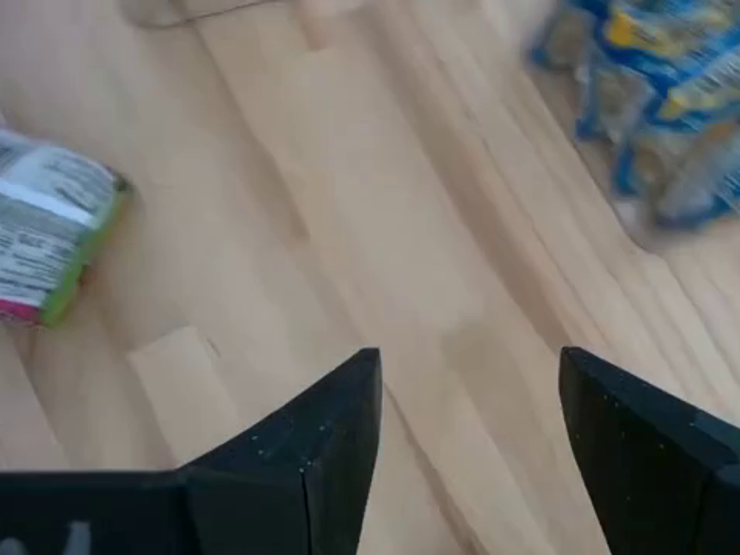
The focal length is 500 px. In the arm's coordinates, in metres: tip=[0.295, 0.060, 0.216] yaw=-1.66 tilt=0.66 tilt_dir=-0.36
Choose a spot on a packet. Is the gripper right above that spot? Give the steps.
Packet: at (30, 198)
Spot straight below the gripper: (371, 403)
Error right in the picture ≈ -0.201 m
Error up in the picture ≈ 0.107 m
Picture right, in the arm's axes = (cos(yaw), sin(yaw)) = (cos(-1.66), sin(-1.66)) = (-0.089, -0.996)
Picture up, in the arm's axes = (-sin(yaw), cos(yaw)) = (0.996, -0.089)
Move = error right × picture right + error up × picture up = -0.201 × (-0.089, -0.996) + 0.107 × (0.996, -0.089) = (0.124, 0.191) m
Goal = tip + move = (0.295, 0.060) + (0.124, 0.191) = (0.419, 0.251) m
Distance to move = √(0.124² + 0.191²) = 0.228 m
Lined up (within 0.02 m)? 0.228 ≥ 0.02, so no
